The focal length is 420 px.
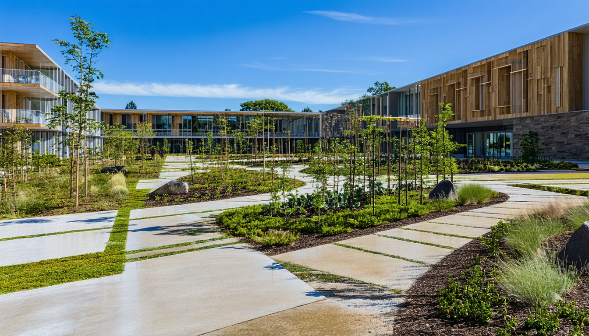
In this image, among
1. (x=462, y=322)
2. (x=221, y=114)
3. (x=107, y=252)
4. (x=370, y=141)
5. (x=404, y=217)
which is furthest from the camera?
(x=221, y=114)

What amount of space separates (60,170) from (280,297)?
75.9 ft

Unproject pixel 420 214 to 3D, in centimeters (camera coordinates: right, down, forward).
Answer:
(271, 99, 895)

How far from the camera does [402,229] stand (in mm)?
7688

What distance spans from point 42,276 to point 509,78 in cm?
3448

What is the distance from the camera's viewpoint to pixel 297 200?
395 inches

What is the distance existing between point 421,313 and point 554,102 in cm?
2997

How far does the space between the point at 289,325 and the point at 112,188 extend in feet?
42.9

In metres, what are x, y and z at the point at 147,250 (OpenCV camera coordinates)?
(-2.45, 1.38, 6.93)

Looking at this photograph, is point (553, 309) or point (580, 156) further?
point (580, 156)

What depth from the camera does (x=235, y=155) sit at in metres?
40.0

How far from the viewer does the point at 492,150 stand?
3881 centimetres

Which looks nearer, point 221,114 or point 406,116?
point 406,116

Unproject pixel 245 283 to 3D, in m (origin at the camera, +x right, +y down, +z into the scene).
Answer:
(-0.58, 1.37, 4.94)

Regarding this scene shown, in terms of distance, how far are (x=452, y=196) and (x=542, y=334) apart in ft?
24.3

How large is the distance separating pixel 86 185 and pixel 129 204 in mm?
2191

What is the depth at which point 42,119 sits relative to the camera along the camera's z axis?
32094 millimetres

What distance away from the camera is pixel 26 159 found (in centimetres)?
1852

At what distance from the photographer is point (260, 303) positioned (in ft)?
13.9

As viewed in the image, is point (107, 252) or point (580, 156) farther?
point (580, 156)

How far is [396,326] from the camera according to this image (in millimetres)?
3562

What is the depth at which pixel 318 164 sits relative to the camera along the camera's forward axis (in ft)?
34.6

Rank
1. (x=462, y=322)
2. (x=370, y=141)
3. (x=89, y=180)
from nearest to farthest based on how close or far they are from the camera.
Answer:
(x=462, y=322) < (x=370, y=141) < (x=89, y=180)
